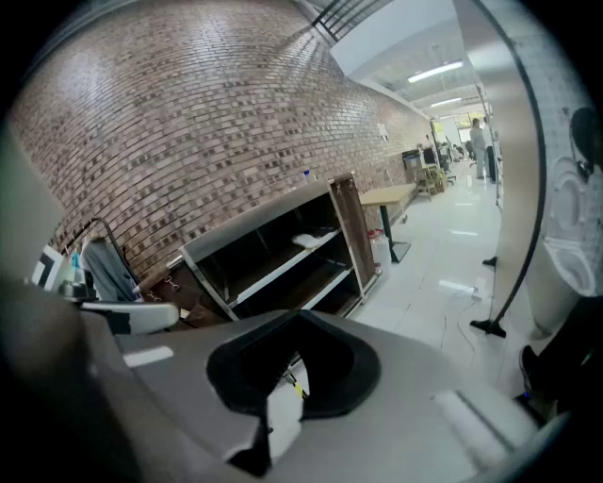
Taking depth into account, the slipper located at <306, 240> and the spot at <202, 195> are 788 millimetres apart.
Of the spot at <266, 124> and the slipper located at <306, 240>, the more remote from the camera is the spot at <266, 124>.
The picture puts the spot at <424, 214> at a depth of 2054 millimetres.
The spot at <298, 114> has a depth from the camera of 1153 millimetres.
